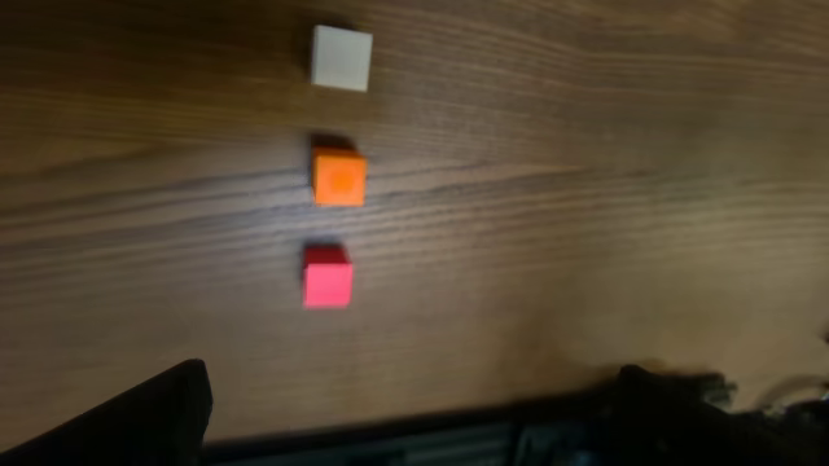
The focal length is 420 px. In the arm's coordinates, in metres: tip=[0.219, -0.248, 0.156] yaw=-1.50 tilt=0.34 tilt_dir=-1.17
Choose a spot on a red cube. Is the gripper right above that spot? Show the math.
Red cube: pixel (329, 269)
Going straight down, the gripper lands at: (328, 212)
Offset right in the image ~ 0.001 m
Offset up in the image ~ -0.033 m
Image right, in the arm's axes = (cos(yaw), sin(yaw)) = (cos(-1.50), sin(-1.50)) = (0.071, -0.997)
Image up, in the arm's axes = (-sin(yaw), cos(yaw)) = (0.997, 0.071)
Move = offset right * image right + offset up * image up = 0.001 * (0.071, -0.997) + (-0.033) * (0.997, 0.071) = (-0.033, -0.003) m
New position = tip + move = (0.219, -0.248) + (-0.033, -0.003) = (0.186, -0.251) m
Length of the move = sqrt((-0.033)**2 + (-0.003)**2) = 0.033 m
Lined up (within 0.02 m)? 0.033 >= 0.02, so no
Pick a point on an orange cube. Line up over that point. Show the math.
Orange cube: pixel (341, 166)
Going straight down, the gripper lands at: (328, 212)
Offset right in the image ~ 0.008 m
Offset up in the image ~ 0.025 m
Image right, in the arm's axes = (cos(yaw), sin(yaw)) = (cos(-1.50), sin(-1.50)) = (0.071, -0.997)
Image up, in the arm's axes = (-sin(yaw), cos(yaw)) = (0.997, 0.071)
Move = offset right * image right + offset up * image up = 0.008 * (0.071, -0.997) + 0.025 * (0.997, 0.071) = (0.025, -0.006) m
New position = tip + move = (0.219, -0.248) + (0.025, -0.006) = (0.244, -0.254) m
Length of the move = sqrt(0.025**2 + (-0.006)**2) = 0.026 m
Lined up before the move (within 0.02 m)? 0.026 >= 0.02, so no
